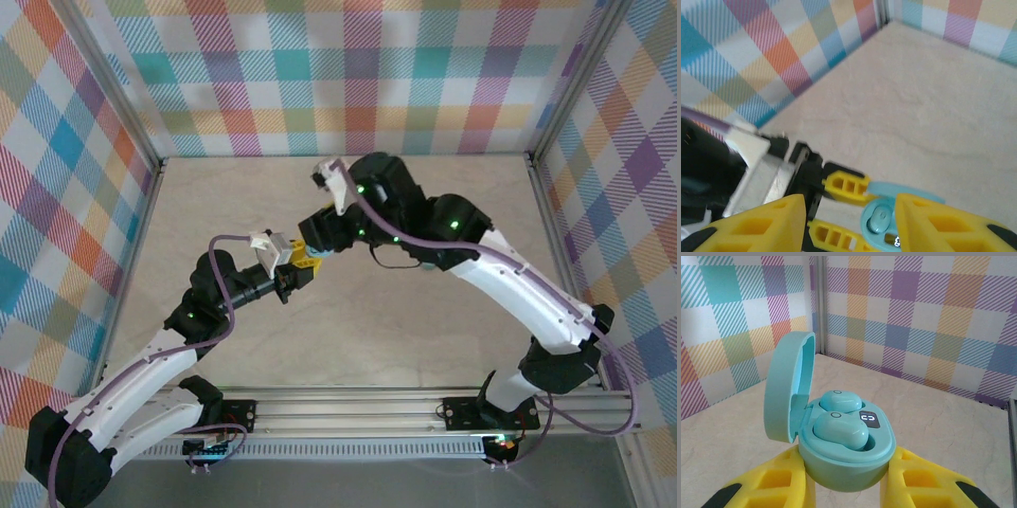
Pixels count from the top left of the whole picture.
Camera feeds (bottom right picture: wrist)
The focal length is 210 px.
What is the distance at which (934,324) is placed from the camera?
67.8 cm

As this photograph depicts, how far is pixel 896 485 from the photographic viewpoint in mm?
61

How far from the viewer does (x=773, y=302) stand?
677 millimetres

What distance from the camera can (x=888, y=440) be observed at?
7.8cm

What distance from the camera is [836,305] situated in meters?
0.845

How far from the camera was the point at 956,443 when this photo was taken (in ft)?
1.561

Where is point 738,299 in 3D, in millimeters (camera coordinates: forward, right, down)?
(576, -302, -235)

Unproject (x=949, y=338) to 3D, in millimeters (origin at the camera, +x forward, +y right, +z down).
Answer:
(670, 337, -146)

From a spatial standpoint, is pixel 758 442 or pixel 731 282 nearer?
pixel 758 442

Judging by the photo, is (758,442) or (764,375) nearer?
(758,442)

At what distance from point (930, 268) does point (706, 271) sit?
2.005ft

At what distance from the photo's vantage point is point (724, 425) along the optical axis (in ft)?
1.650

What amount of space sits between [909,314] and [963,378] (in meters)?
0.285

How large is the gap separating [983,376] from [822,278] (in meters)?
0.676

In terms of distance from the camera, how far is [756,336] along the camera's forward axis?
656mm

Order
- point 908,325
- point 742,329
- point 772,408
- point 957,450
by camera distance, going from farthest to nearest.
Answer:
point 908,325 → point 742,329 → point 957,450 → point 772,408

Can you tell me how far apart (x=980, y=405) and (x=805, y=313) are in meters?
0.692
